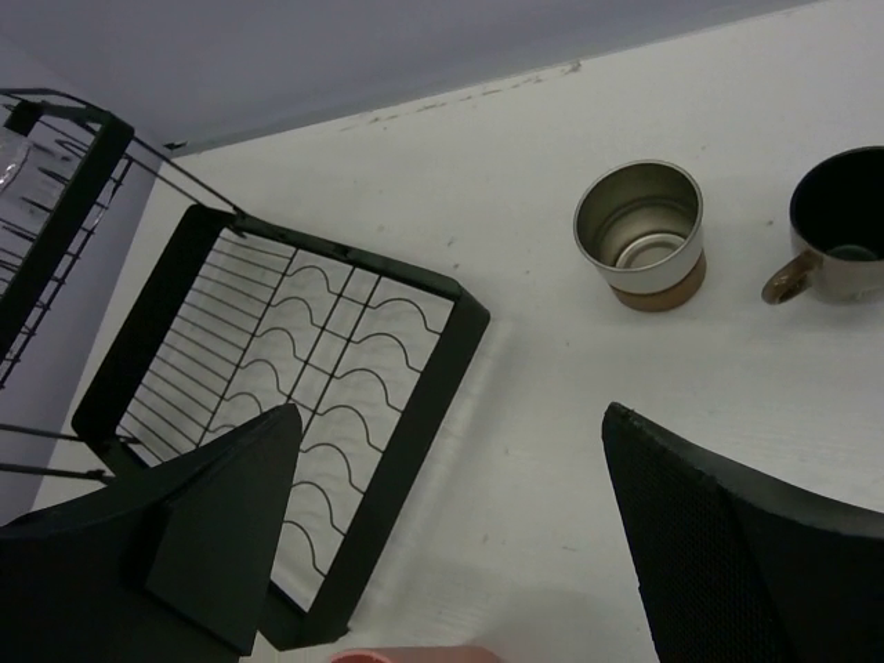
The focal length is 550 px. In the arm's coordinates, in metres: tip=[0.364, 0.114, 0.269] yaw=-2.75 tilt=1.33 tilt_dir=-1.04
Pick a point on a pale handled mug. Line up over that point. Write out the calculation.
Pale handled mug: pixel (836, 200)
Spot straight below the gripper: (639, 505)
Error right in the picture: about 0.143 m
Error up in the picture: about 0.154 m
Picture right, in the arm's axes = (cos(yaw), sin(yaw)) = (cos(-2.75), sin(-2.75)) = (-0.924, -0.382)
Picture up, in the arm's axes = (-sin(yaw), cos(yaw)) = (0.382, -0.924)
Move = error right * picture right + error up * picture up = 0.143 * (-0.924, -0.382) + 0.154 * (0.382, -0.924) = (-0.073, -0.197) m
Goal = tip + move = (0.364, 0.114) + (-0.073, -0.197) = (0.291, -0.083) m
Distance to move = sqrt((-0.073)^2 + (-0.197)^2) = 0.210 m
Already lined up (within 0.02 m)? 0.210 >= 0.02, so no
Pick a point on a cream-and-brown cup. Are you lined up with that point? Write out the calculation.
Cream-and-brown cup: pixel (640, 214)
Spot straight below the gripper: (639, 505)
Error right in the picture: about 0.035 m
Error up in the picture: about 0.189 m
Picture right, in the arm's axes = (cos(yaw), sin(yaw)) = (cos(-2.75), sin(-2.75)) = (-0.924, -0.382)
Picture up, in the arm's axes = (-sin(yaw), cos(yaw)) = (0.382, -0.924)
Move = error right * picture right + error up * picture up = 0.035 * (-0.924, -0.382) + 0.189 * (0.382, -0.924) = (0.040, -0.188) m
Goal = tip + move = (0.364, 0.114) + (0.040, -0.188) = (0.404, -0.074) m
Distance to move = sqrt(0.040^2 + (-0.188)^2) = 0.192 m
Lined up (within 0.02 m)? 0.192 >= 0.02, so no
